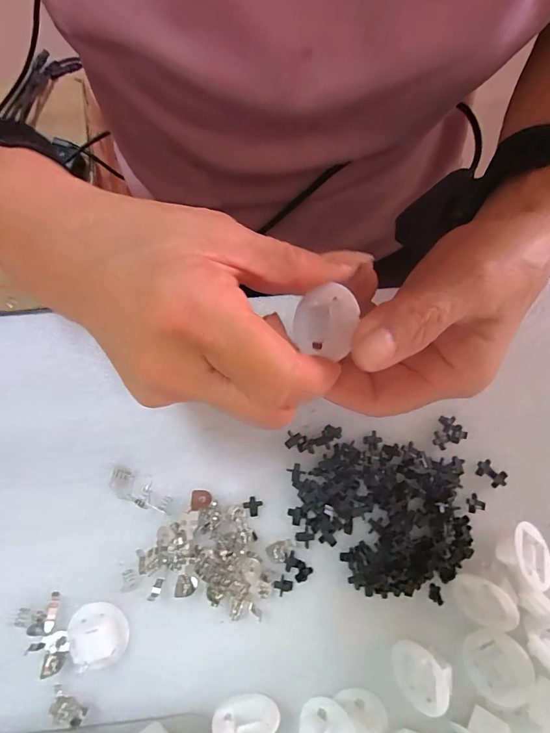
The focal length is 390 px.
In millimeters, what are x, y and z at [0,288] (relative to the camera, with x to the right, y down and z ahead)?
(-366, -103, 521)

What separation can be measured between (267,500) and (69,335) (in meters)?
0.151

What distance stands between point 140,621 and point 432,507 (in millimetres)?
174

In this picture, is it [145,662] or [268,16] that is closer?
[268,16]

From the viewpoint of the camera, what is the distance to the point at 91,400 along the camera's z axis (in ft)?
0.748

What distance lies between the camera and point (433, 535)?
0.218 meters

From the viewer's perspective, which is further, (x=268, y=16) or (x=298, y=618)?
(x=298, y=618)

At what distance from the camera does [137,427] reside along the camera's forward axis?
0.749 ft

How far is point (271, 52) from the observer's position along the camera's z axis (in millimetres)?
203

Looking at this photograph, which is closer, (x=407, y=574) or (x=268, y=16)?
(x=268, y=16)

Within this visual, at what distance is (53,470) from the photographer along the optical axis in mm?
221

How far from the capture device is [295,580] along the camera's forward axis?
21.6 cm

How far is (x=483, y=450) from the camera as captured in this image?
229 mm

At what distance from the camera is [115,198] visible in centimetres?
14.8

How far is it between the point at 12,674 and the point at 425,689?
218mm

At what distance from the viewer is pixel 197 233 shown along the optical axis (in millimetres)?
143

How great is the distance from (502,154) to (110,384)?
0.855ft

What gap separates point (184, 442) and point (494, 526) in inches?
7.19

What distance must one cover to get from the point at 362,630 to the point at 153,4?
336 millimetres

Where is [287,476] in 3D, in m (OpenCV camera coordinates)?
(0.007, 0.063, 0.224)

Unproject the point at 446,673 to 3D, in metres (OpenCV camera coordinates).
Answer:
(0.087, 0.155, 0.198)
